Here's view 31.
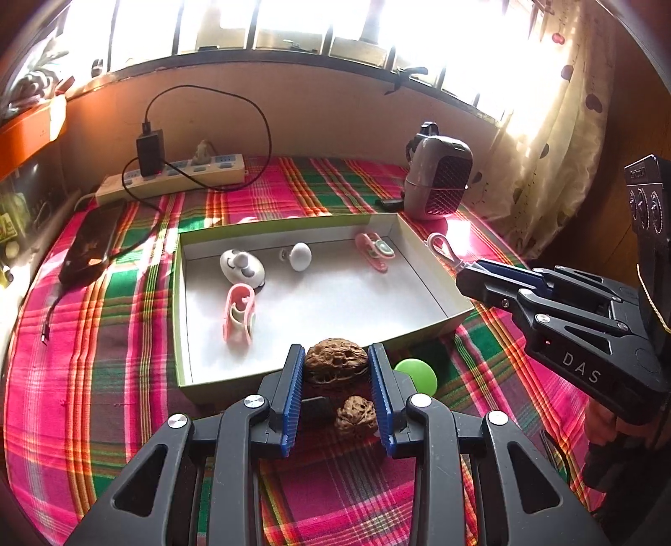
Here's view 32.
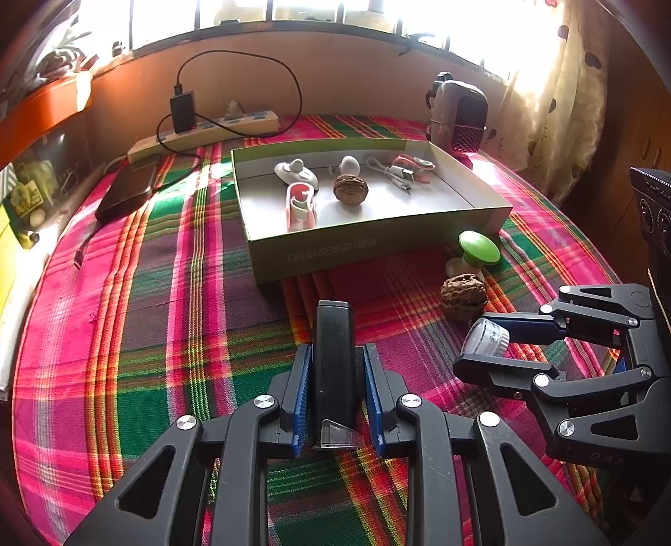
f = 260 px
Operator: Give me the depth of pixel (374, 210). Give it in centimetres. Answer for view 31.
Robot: 36.8 cm
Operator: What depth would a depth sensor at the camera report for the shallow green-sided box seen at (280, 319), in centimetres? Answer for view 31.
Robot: 20.6 cm
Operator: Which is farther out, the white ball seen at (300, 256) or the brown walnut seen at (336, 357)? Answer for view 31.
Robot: The white ball
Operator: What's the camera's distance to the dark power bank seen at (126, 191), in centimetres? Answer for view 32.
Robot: 20.6 cm
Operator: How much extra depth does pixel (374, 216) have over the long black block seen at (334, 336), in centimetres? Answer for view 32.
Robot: 10.4 cm
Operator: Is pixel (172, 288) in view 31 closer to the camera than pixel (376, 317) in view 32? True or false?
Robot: False
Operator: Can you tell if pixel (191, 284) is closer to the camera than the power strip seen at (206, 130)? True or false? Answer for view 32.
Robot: True
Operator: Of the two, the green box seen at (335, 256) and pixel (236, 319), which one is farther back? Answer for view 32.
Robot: The green box seen at (335, 256)
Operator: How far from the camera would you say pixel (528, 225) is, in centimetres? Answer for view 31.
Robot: 63.8 cm
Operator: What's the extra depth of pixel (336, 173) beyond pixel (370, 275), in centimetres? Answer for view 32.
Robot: 8.7 cm
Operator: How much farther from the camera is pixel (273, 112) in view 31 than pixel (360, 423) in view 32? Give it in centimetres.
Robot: 29.6 cm
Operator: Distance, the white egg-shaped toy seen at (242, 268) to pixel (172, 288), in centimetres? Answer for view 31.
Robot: 7.3 cm
